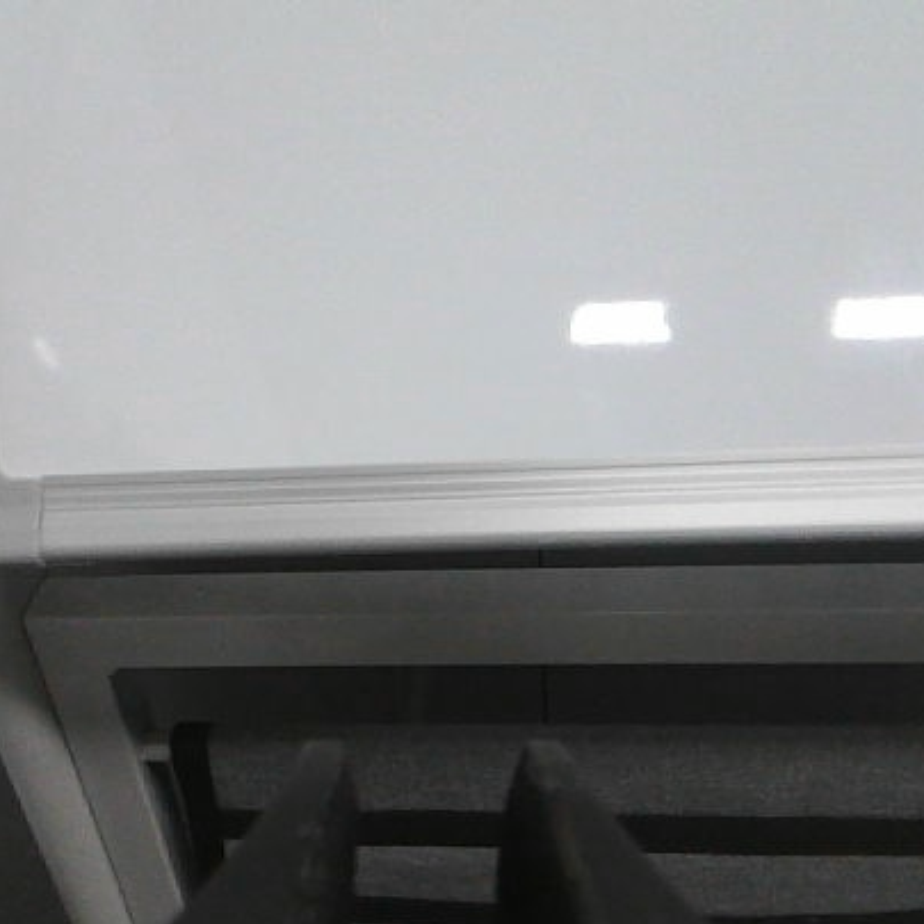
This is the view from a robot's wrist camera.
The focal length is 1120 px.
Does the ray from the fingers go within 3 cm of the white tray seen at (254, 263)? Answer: nope
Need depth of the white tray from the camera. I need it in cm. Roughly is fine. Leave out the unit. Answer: 26
